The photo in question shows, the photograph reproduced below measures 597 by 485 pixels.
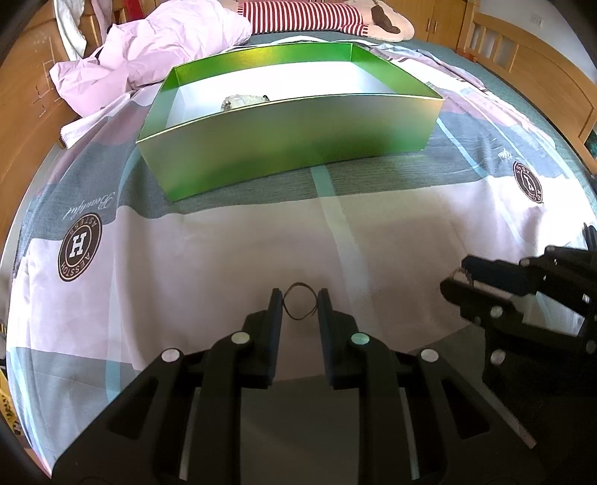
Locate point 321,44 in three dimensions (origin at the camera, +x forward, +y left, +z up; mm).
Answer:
(253, -35, 288)

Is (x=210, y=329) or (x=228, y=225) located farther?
(x=228, y=225)

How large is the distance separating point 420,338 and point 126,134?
433mm

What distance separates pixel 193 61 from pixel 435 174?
0.339 metres

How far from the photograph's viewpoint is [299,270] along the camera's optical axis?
0.508 feet

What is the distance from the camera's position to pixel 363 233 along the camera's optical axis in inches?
6.70

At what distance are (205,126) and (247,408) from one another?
18.4 cm

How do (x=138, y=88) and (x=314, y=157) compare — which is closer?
(x=314, y=157)

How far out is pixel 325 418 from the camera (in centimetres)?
10.4

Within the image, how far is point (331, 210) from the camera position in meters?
0.180

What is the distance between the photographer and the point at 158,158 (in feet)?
0.462

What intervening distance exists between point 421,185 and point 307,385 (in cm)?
19.7

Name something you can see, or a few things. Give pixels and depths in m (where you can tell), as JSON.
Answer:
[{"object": "crumpled pink cloth", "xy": [167, 48]}, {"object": "bed", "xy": [232, 239], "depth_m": 0.166}, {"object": "open green box", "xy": [298, 137], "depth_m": 0.170}, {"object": "striped plush toy", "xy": [309, 16]}]

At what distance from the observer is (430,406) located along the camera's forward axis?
0.044m

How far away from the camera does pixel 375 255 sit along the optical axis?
161mm

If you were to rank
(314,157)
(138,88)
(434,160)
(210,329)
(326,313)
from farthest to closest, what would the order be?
(138,88) → (434,160) → (314,157) → (210,329) → (326,313)

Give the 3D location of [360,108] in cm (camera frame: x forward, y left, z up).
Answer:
(15.9, -5.0, 10.4)

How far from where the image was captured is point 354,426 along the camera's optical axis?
0.328 feet
